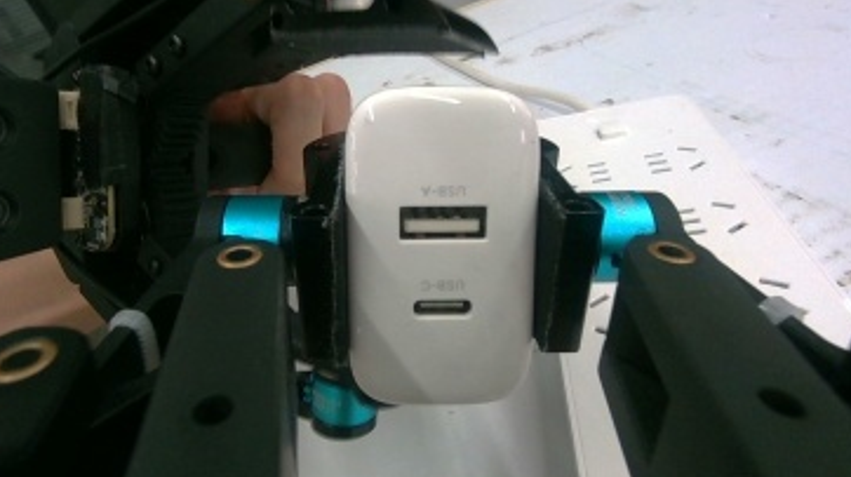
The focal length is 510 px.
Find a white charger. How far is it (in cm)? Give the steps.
Position in the image: (443, 149)
Edge pixels: (441, 88), (441, 402)
Apparent size = 402 - 88 = 314 px
Physical size ≈ 5.6 cm
Distance = focal length * physical size / apparent size = 510 * 5.6 / 314 = 9.1 cm
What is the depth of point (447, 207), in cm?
9.1
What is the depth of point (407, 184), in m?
0.091
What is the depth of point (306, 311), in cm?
8.8
